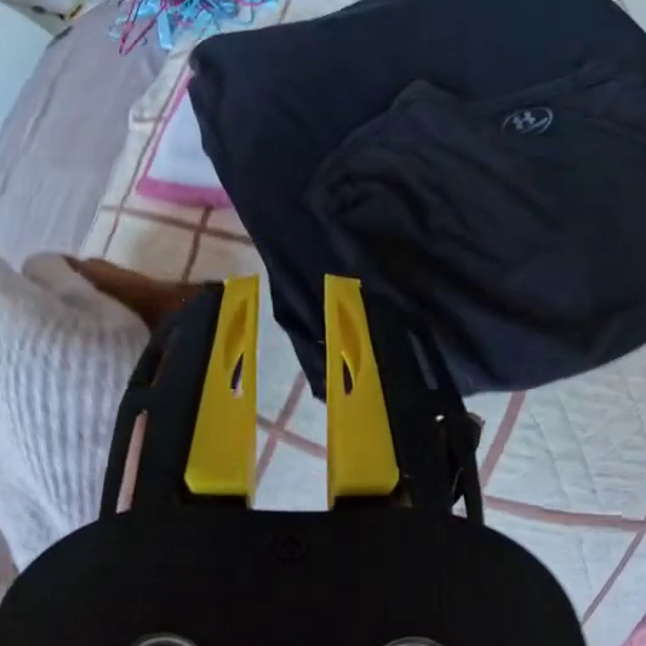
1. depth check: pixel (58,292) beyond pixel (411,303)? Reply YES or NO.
NO
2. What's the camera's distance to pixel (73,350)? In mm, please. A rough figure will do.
219 mm
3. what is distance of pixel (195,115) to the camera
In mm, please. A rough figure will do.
456 mm
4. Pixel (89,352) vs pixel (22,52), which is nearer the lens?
Pixel (89,352)
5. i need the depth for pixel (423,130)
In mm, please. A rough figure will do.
404 mm
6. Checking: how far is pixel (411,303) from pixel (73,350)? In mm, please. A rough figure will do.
339 mm
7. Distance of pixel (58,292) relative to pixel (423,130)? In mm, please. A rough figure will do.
482 mm
